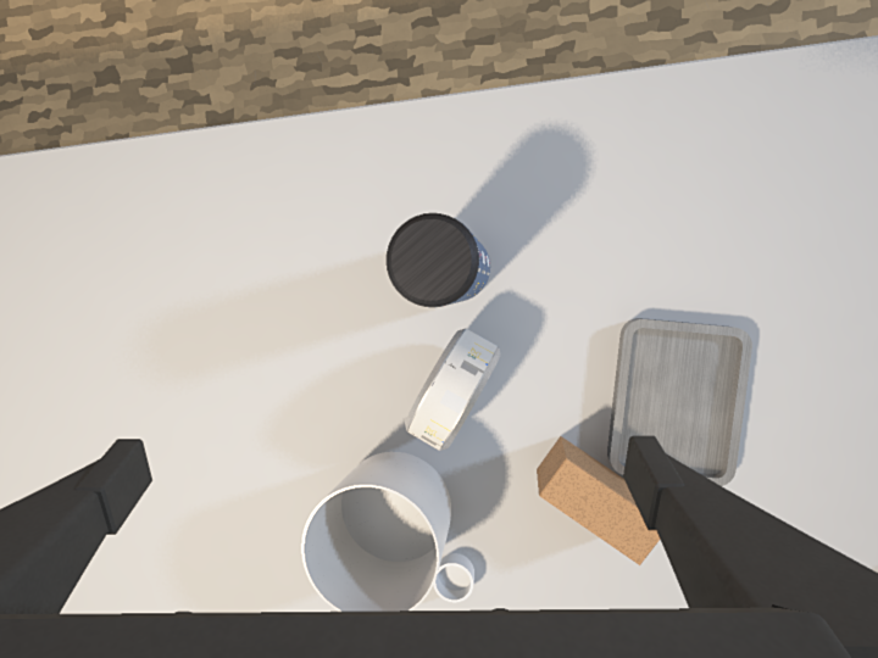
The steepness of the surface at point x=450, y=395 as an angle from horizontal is 6 deg.
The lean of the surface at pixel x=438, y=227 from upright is 89 deg.
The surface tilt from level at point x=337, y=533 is 88 deg.
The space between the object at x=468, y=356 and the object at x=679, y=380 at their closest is 8.9 cm.
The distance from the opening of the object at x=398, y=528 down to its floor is 8.1 cm.
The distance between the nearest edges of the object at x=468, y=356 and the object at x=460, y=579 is 10.0 cm.
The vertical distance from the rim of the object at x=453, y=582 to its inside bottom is 1.4 cm.
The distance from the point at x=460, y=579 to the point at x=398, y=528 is 6.4 cm.
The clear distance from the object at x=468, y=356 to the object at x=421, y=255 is 1.9 cm.
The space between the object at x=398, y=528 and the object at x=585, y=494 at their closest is 7.1 cm.
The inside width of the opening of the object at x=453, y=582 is 2.8 cm.
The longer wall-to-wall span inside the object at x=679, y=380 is 10.5 cm.
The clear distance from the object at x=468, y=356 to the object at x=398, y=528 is 2.8 cm.
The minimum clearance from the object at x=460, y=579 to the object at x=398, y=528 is 0.9 cm.
